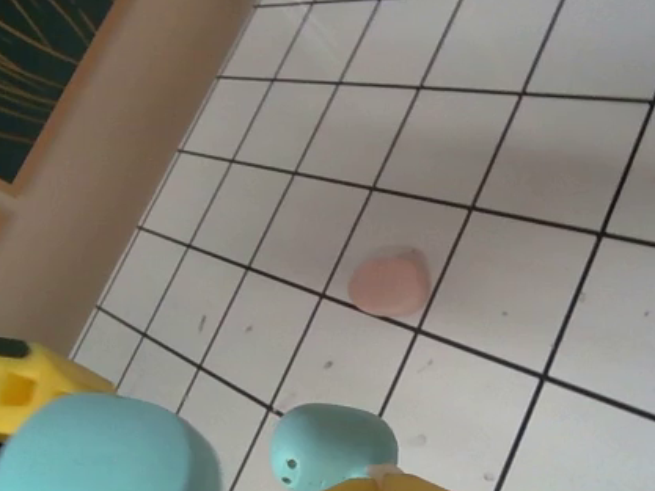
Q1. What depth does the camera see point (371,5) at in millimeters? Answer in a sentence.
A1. The camera depth at point (371,5) is 635 millimetres.

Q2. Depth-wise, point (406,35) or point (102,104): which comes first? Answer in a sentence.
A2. Comparing point (406,35) with point (102,104), the nearer to the camera is point (406,35).

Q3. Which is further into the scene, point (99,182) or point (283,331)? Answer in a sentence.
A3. From the camera's viewpoint, the farther of point (99,182) and point (283,331) is point (99,182).

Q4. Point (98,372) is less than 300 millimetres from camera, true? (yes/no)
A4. No

